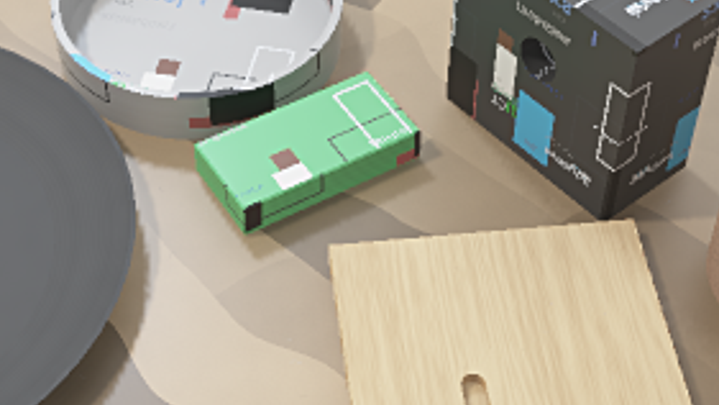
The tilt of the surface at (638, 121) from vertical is 0°.
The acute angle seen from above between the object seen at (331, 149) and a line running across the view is 32°.
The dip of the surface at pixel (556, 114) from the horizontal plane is 90°.
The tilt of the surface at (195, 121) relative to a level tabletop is 89°.
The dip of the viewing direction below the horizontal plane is 48°.
